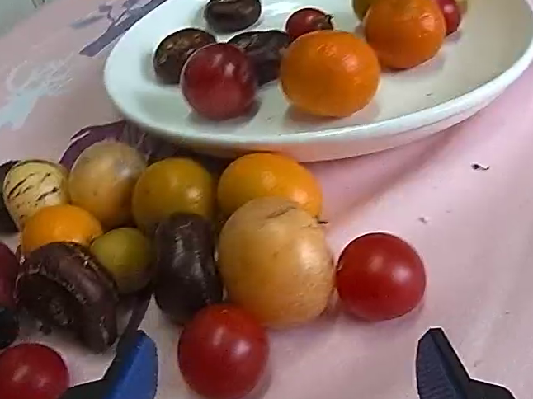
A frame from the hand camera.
If a level laser beam moves downward across the image from its top, which of the tomato @ (379, 271) or the yellow fruit @ (255, 174) does it cross first?
The yellow fruit.
Someone named the side of the yellow fruit @ (255, 174) that the tomato @ (379, 271) is on and got it right. Which side did they name, right or left?
Right.
Looking from the camera, where would a wedge on the yellow fruit @ (255, 174) stop it from drifting sideways into the tomato @ (379, 271), right or left?
Right.
In pixel coordinates where y counts downward from the top row, which of the yellow fruit @ (255, 174) or the tomato @ (379, 271) has the larger y value?
The tomato.
